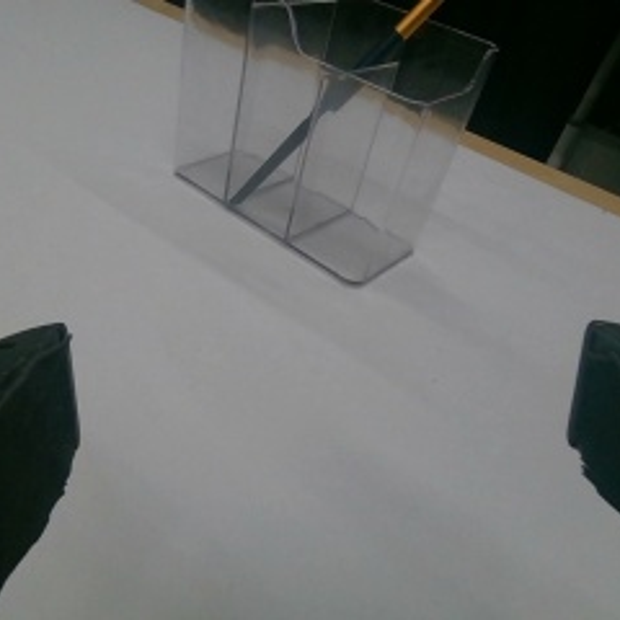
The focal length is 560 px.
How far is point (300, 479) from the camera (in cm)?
17.3
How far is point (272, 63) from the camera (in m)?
0.234
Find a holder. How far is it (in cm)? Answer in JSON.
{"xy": [280, 81], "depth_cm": 23.5}
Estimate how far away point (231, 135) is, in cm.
26.6
